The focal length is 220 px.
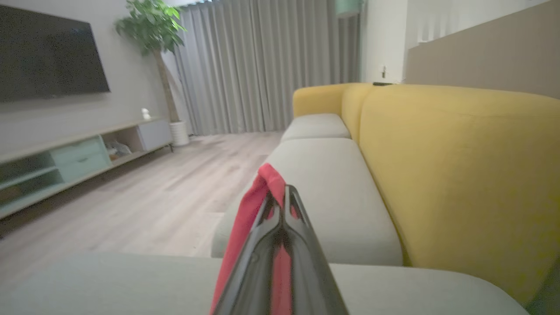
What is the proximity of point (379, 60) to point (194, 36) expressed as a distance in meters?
2.913

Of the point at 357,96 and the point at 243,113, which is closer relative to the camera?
the point at 357,96

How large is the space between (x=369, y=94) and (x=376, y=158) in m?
0.623

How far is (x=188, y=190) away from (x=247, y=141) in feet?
5.208

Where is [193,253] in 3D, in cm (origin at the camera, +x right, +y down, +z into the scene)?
(-44.1, 39.2, 108.1)

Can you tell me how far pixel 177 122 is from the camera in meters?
3.273

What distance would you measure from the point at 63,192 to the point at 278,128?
9.385ft

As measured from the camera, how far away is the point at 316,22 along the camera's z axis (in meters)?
3.052

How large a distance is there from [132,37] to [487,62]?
3602 millimetres

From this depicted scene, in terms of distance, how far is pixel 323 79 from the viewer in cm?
332.5

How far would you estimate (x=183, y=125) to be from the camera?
324.4cm

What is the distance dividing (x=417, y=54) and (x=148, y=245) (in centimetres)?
193.4

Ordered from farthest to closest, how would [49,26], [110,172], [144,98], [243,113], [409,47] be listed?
[243,113] → [144,98] → [110,172] → [49,26] → [409,47]

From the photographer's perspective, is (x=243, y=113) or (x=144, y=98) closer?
(x=144, y=98)

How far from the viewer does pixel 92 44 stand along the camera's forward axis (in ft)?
6.994

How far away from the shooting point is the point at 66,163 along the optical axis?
5.688 ft

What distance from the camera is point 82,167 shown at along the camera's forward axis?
73.37 inches

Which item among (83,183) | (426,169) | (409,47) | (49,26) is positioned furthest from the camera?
(83,183)

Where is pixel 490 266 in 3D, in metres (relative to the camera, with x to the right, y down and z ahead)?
(0.493, 0.214, 0.484)

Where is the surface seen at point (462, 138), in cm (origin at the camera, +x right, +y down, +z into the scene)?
(37.4, -7.5, 43.4)

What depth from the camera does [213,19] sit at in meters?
3.259

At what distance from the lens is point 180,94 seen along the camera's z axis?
3692 mm
